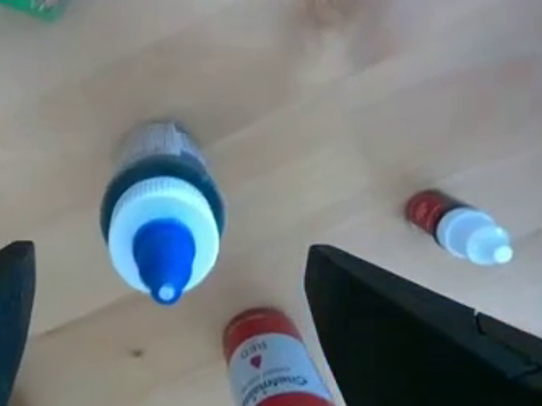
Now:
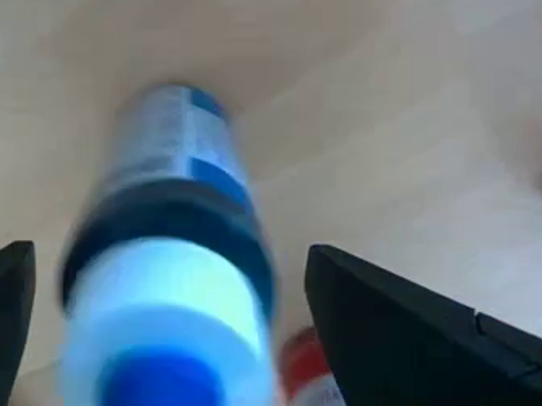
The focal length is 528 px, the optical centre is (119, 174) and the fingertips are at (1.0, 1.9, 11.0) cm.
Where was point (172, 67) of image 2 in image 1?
[160, 111]
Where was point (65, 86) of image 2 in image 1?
[86, 117]
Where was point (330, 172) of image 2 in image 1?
[263, 192]
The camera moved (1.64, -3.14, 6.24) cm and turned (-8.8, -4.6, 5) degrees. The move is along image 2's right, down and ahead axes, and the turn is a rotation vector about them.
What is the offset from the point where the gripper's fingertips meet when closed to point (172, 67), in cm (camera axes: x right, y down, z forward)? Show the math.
Match in image 1: (160, 111)
Lens distortion: small
With the camera's turn undone = (160, 111) rotated by (8.8, 4.6, -5) degrees = (195, 20)
Shift in y = 20 - 67 = -47 px
Pixels from centre = 20 - 174 = -154 px
Depth = (focal length × move down - pixels from centre × move ahead) / shift = (528 × (-3.14) - (-154) × 6.24) / (-47) = (-1657.92 - (-960.96)) / (-47) = -696.96 / (-47) = 14.8 cm
Right of the camera = (x - centre x) × depth / focal length = (172 - 119) × 14.8 / 528 = 1.5 cm
Down from the camera = (y - centre y) × depth / focal length = (67 - 174) × 14.8 / 528 = -3.0 cm
Offset = (right, down, depth) - fingertips = (1.5, -3.0, 14.8) - (1.0, 1.9, 11.0) = (0.5, -4.9, 3.8) cm
If I closed now, would that point be between the fingertips? no
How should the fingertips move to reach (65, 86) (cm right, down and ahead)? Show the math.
Match in image 1: (86, 117)
Lens distortion: small
With the camera's turn undone = (86, 117) rotated by (8.8, 4.6, -5) degrees = (120, 35)
Shift in x = 120 - 65 = 55 px
Pixels from centre = 120 - 119 = 1 px
Depth = (focal length × move right - pixels from centre × move ahead) / shift = (528 × 1.64 - 1 × 6.24) / 55 = (865.92 - 6.24) / 55 = 859.68 / 55 = 15.6 cm
Right of the camera = (x - centre x) × depth / focal length = (65 - 119) × 15.6 / 528 = -1.6 cm
Down from the camera = (y - centre y) × depth / focal length = (86 - 174) × 15.6 / 528 = -2.6 cm
Offset = (right, down, depth) - fingertips = (-1.6, -2.6, 15.6) - (1.0, 1.9, 11.0) = (-2.6, -4.5, 4.6) cm
If I closed now, would that point be between the fingertips? no
